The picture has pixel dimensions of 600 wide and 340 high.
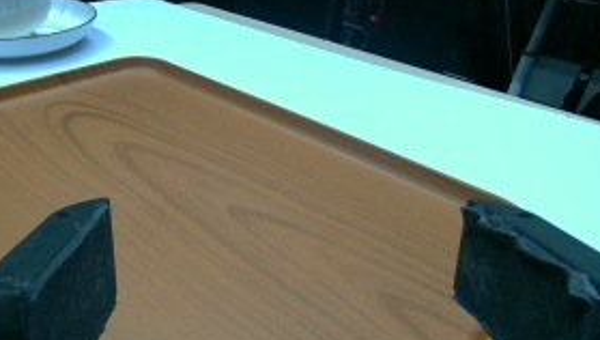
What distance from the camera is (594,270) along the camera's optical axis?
0.238 ft

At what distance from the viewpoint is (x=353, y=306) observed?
8.73 inches

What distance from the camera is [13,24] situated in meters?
0.421

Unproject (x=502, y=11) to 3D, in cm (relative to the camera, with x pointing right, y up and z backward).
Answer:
(66.1, 52.0, -166.5)

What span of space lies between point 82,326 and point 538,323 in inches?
2.96

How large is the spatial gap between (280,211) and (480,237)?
0.191m

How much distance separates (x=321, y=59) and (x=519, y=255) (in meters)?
0.480

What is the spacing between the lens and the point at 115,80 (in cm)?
41.0

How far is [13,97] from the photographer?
0.354 metres

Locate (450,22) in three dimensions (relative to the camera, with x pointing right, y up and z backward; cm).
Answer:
(51.6, 51.1, -173.0)

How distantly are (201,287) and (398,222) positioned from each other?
127 millimetres

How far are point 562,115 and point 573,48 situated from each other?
1.298 m

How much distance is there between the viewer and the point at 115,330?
0.616 ft

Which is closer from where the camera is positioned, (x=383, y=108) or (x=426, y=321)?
(x=426, y=321)

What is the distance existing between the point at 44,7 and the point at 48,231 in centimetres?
45.7

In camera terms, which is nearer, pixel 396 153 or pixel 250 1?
pixel 396 153

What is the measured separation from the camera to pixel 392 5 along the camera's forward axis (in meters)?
1.776

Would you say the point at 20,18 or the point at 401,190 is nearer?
the point at 401,190

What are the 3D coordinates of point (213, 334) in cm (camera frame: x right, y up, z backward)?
(-3.7, -7.1, -19.5)

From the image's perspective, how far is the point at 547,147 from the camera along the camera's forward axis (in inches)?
16.21

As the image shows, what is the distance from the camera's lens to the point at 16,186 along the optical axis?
0.262 m

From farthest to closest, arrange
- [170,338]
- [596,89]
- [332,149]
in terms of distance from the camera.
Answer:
[596,89] → [332,149] → [170,338]

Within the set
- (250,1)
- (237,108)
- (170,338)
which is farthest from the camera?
(250,1)
